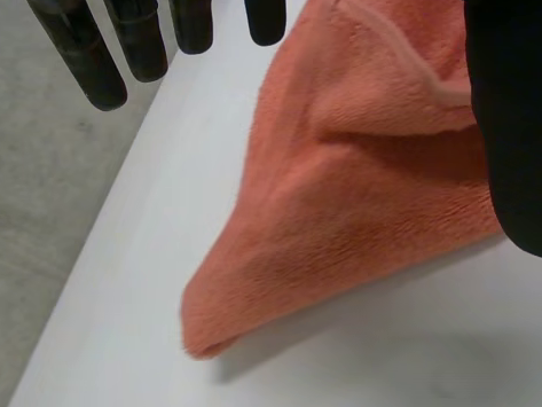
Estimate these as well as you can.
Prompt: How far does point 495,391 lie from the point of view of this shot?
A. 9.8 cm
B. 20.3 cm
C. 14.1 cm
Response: C. 14.1 cm

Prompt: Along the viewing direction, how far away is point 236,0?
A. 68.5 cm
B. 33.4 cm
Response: A. 68.5 cm

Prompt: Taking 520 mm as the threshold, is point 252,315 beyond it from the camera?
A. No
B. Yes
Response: A. No

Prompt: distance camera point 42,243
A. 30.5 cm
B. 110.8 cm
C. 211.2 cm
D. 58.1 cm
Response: D. 58.1 cm

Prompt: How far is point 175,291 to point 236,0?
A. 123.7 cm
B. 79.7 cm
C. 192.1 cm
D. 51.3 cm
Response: D. 51.3 cm

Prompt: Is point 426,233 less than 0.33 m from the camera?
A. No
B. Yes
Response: B. Yes

